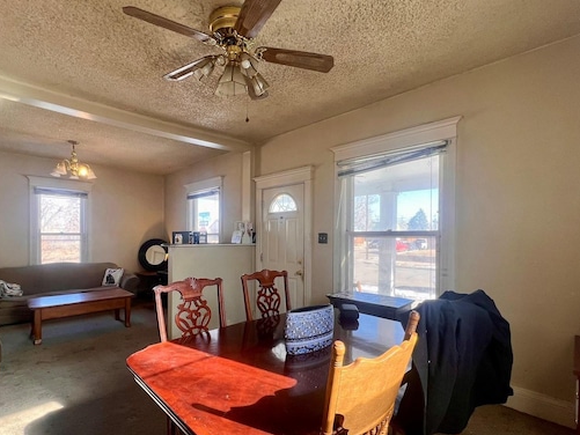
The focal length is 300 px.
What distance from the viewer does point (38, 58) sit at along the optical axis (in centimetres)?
232

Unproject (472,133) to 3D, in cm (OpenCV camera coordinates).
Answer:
(150, -68, 265)

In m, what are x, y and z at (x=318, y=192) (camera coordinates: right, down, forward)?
(0.34, -0.29, 3.72)

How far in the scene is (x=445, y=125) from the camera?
276 centimetres

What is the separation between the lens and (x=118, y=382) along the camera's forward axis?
99.0 inches

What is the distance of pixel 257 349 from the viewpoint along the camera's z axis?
4.95 ft

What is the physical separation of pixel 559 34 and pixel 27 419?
15.0 feet

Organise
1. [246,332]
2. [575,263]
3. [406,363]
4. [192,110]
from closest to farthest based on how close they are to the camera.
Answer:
1. [406,363]
2. [246,332]
3. [575,263]
4. [192,110]

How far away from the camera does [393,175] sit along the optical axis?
309 cm

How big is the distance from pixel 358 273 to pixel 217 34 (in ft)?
8.37

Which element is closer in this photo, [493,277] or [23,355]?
[493,277]

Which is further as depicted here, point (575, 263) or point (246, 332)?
point (575, 263)

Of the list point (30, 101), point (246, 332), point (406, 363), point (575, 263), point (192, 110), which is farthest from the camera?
point (192, 110)

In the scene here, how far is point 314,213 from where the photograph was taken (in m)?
3.76

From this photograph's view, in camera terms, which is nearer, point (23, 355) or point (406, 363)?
point (406, 363)

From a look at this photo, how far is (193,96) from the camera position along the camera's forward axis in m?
3.05

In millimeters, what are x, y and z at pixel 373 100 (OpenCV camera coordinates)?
(832, -1178, 3217)

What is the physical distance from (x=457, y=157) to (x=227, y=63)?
2021 mm

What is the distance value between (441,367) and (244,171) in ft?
12.7

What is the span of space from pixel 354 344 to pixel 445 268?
148 cm

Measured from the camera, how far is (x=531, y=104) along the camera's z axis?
7.88ft

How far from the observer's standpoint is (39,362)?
2859mm

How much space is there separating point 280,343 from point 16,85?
10.4 feet
